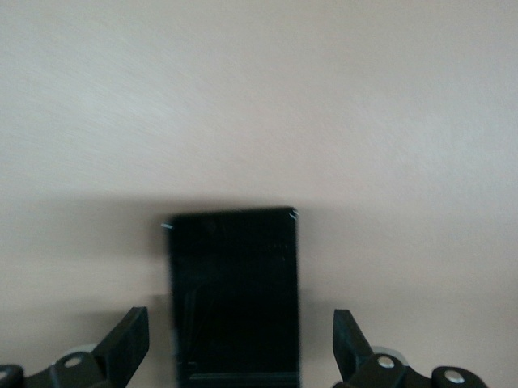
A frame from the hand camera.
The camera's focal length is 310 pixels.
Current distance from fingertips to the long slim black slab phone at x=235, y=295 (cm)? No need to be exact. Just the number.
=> 1
